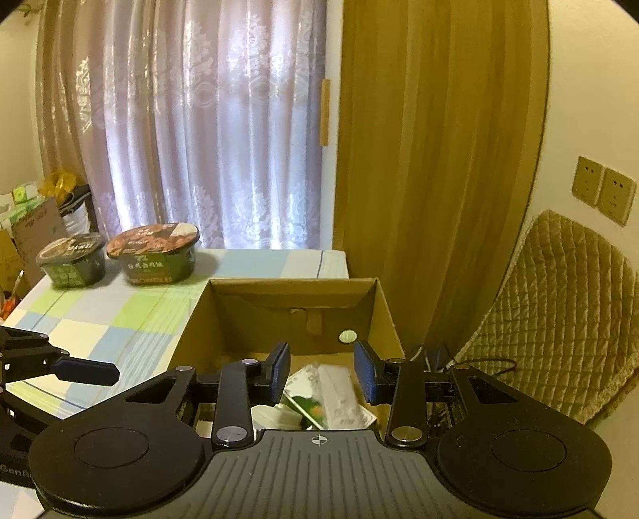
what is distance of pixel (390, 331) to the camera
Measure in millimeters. 293
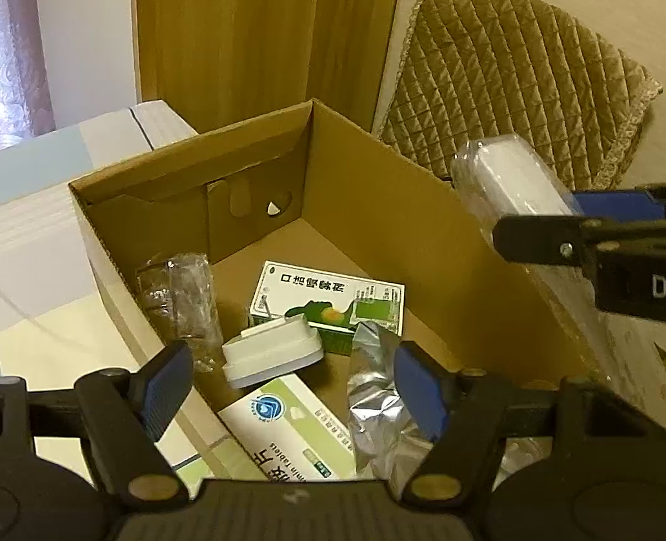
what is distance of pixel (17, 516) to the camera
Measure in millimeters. 48
